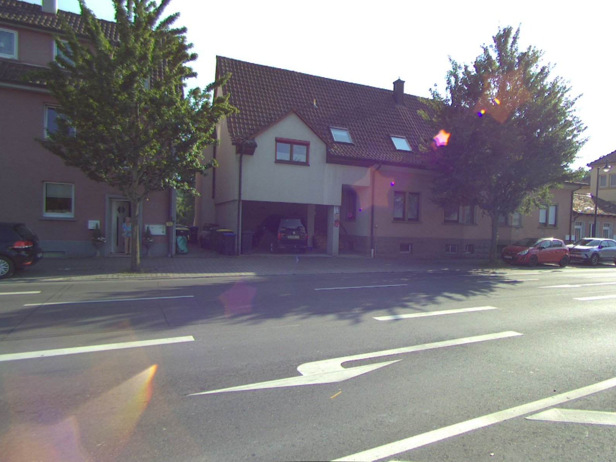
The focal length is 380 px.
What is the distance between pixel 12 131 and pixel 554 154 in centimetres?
2159

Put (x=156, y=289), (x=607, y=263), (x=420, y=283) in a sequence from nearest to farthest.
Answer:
(x=156, y=289), (x=420, y=283), (x=607, y=263)

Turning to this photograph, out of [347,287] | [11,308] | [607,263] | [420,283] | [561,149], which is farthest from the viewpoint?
[607,263]

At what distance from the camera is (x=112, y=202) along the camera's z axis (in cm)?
1553

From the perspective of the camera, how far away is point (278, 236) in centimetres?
1810

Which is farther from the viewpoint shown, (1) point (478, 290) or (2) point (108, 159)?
(2) point (108, 159)

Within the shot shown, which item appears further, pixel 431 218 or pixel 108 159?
pixel 431 218

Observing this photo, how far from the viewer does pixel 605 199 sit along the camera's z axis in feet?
96.1

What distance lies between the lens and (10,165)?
547 inches

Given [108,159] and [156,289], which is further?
[108,159]

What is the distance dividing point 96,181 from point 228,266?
6167 mm

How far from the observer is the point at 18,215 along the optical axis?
14.0 m

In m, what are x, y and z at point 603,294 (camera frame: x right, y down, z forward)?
(7.69, 1.59, 9.53)

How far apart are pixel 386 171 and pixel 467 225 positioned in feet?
20.5

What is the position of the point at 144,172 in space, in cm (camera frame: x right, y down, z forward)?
(-534, -184, 1272)

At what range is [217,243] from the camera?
17.3 m

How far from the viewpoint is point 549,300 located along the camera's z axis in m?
8.51

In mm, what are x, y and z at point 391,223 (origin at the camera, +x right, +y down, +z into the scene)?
(4493, -409, 20136)

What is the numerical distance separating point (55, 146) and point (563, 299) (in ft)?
48.0

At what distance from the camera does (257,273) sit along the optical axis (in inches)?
501

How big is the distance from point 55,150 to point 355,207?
13.5 meters

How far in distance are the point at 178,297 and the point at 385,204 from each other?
1384 cm

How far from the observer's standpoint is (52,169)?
14.4m
